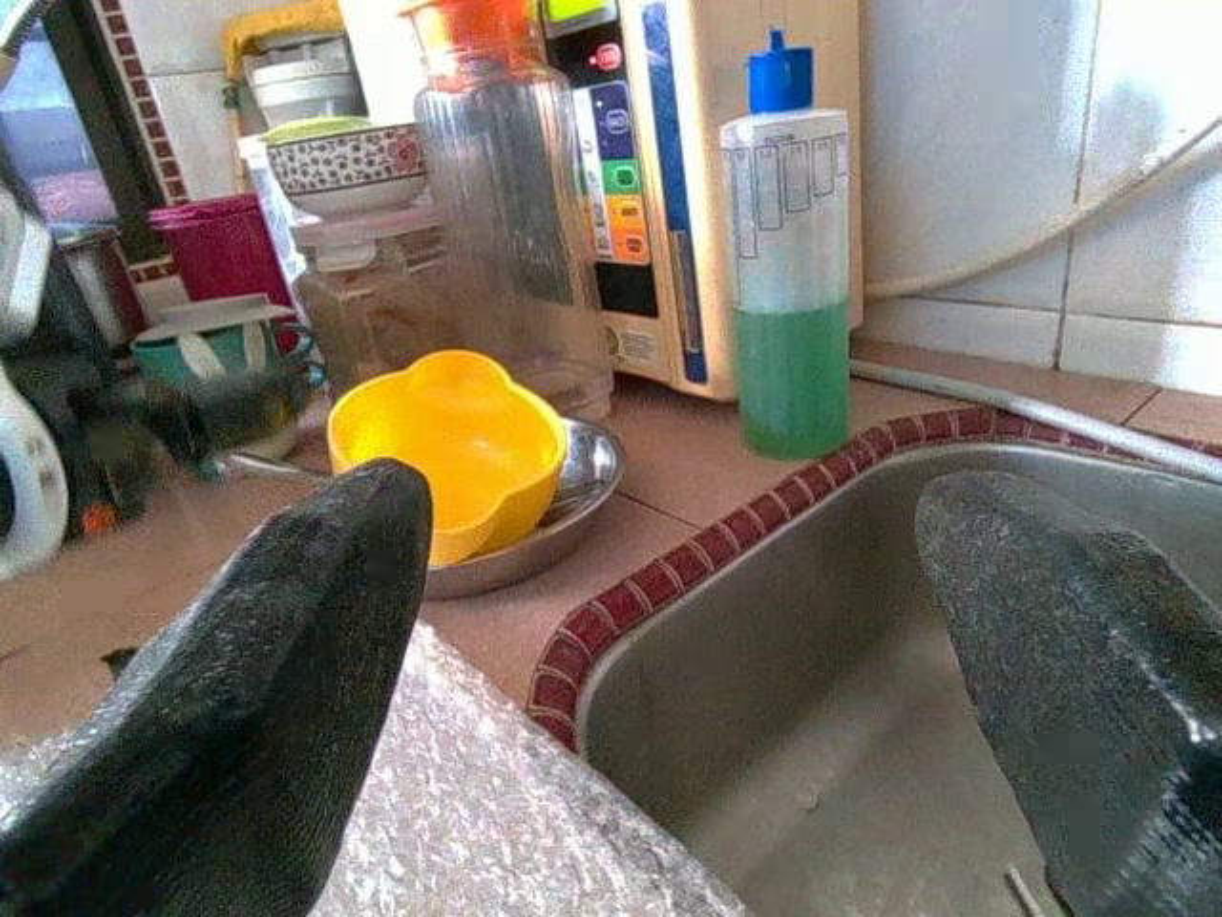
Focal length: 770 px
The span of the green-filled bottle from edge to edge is 5.5 centimeters.
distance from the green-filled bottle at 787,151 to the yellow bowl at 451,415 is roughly 20.2 centimeters
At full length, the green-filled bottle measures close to 19.4 centimeters.
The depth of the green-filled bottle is 34.2 centimeters.
